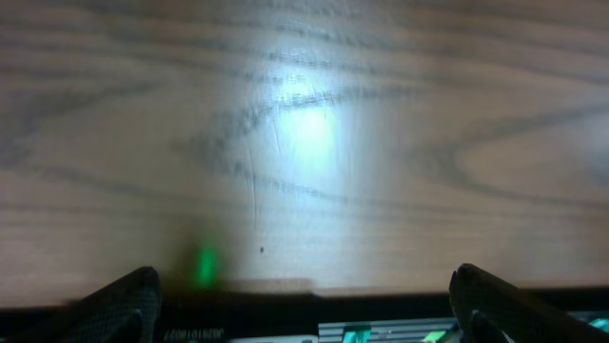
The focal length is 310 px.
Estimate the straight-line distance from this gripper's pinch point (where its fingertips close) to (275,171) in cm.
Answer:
7.0

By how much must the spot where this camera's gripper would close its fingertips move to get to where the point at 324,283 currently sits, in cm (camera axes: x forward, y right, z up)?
(15.2, 1.5, -5.5)

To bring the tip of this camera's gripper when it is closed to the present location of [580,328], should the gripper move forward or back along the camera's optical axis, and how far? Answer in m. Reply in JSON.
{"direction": "back", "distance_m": 0.037}

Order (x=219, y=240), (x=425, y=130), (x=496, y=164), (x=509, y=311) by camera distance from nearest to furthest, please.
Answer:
1. (x=509, y=311)
2. (x=425, y=130)
3. (x=496, y=164)
4. (x=219, y=240)

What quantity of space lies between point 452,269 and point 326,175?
6.17 inches

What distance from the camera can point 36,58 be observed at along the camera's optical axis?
0.11 metres

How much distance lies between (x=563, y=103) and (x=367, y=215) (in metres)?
0.11

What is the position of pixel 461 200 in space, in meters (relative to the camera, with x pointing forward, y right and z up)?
(0.183, 0.092, -0.017)

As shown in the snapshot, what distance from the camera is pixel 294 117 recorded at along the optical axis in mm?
132

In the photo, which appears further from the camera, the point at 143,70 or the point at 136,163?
the point at 136,163

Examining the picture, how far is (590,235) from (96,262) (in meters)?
0.35

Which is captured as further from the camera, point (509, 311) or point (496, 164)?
point (496, 164)

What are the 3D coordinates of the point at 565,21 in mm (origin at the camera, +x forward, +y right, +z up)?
(111, 94, 55)

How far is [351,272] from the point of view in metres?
0.23

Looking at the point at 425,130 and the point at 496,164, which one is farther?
the point at 496,164

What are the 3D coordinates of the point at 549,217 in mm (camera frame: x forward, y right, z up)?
(203, 161, -30)

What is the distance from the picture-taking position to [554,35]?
115 mm

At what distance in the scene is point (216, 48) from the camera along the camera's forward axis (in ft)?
0.36

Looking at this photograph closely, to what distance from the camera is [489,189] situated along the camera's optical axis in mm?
177

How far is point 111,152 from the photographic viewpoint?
13.9cm

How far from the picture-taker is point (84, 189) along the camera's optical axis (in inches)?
6.04

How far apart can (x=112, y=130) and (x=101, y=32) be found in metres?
0.04

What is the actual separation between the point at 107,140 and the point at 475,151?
0.17 m

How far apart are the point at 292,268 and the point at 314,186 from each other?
0.291ft

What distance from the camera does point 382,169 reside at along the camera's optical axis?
0.16 metres

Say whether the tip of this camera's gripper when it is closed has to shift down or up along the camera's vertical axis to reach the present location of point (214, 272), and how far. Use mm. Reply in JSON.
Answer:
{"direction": "down", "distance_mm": 39}

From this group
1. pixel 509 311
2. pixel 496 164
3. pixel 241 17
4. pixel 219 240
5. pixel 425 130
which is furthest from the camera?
pixel 219 240
